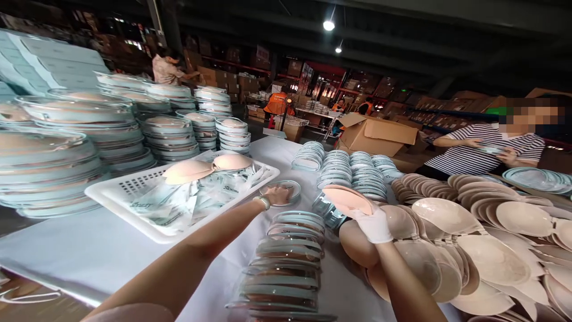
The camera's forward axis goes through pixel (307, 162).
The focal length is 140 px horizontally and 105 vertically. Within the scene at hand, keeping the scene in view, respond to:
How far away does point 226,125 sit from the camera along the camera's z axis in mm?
662

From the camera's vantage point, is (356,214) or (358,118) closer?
(356,214)

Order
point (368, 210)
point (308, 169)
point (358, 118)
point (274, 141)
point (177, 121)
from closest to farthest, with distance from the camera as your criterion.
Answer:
point (368, 210), point (177, 121), point (308, 169), point (274, 141), point (358, 118)

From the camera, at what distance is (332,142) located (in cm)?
389.1

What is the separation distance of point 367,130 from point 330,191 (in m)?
1.570

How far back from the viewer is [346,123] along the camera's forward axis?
73.12 inches

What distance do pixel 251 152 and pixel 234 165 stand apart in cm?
38.6

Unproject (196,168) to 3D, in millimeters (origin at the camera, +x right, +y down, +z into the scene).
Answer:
(-371, 27, 474)

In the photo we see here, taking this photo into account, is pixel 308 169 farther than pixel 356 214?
Yes

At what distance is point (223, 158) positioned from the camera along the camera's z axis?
549 millimetres

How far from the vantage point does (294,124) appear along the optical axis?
256.6 centimetres

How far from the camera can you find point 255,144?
1.039m

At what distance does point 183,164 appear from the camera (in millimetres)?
478

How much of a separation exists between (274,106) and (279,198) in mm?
3268

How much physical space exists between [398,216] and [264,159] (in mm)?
712

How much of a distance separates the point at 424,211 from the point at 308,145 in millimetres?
743

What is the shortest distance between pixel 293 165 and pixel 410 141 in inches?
67.28

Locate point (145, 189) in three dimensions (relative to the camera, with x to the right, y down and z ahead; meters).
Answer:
(-0.505, 0.112, 0.442)

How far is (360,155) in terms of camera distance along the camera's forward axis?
3.302 feet

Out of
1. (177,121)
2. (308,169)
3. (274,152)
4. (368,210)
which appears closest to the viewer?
(368,210)

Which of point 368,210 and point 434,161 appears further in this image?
point 434,161

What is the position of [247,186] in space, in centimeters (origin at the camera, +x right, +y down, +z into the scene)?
(-19.5, 10.4, 46.4)

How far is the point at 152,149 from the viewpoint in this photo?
23.04 inches
